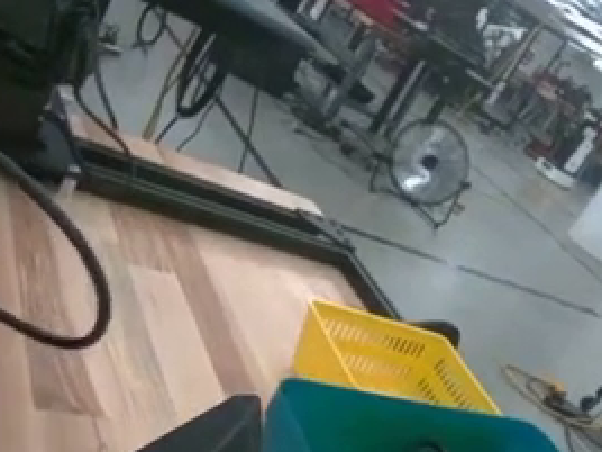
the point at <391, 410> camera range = 0.48 m
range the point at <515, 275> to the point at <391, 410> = 4.18 m
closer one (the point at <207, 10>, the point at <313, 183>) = the point at <207, 10>
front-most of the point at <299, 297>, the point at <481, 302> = the point at <299, 297>
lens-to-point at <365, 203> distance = 4.21 m
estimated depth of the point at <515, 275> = 4.46 m
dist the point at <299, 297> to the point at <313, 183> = 3.39 m
